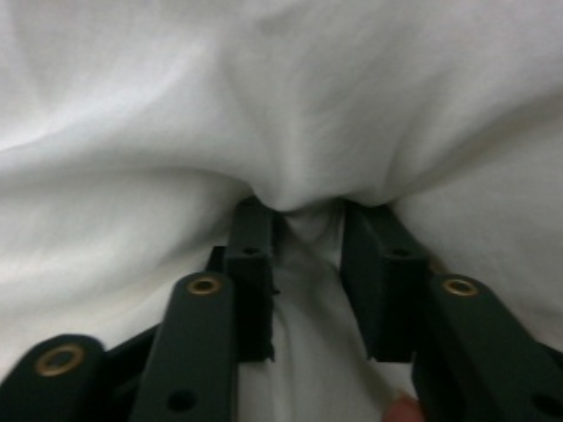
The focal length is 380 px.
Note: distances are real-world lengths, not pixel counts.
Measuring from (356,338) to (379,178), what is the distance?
39mm

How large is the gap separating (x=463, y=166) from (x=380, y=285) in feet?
0.124

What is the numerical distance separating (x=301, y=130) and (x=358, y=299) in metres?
0.042

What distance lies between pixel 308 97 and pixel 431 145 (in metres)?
0.030

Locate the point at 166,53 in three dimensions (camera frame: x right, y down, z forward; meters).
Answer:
(-0.029, -0.040, 0.096)

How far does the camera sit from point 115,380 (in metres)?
0.066

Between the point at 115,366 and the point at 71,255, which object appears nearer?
the point at 115,366

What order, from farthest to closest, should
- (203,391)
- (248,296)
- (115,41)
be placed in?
(115,41) → (248,296) → (203,391)

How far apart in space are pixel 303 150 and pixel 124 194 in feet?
0.174

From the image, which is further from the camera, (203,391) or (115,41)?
(115,41)

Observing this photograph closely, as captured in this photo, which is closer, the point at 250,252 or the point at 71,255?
the point at 250,252

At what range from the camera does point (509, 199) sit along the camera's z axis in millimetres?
90

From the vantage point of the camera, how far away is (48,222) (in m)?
0.109

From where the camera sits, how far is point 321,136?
9.1cm

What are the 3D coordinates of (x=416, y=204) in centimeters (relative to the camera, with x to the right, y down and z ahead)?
(3.4, -0.2, 9.7)

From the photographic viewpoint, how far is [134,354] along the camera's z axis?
0.068 metres

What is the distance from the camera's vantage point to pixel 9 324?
10.7 cm

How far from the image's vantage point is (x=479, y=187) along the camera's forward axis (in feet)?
0.303

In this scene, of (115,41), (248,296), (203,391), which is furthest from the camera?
(115,41)

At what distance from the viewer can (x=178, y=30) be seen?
9.5 cm

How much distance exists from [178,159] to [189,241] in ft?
0.076

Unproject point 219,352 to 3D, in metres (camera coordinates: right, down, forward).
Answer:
(-0.009, 0.021, 0.057)

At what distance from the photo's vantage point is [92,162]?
0.330 feet
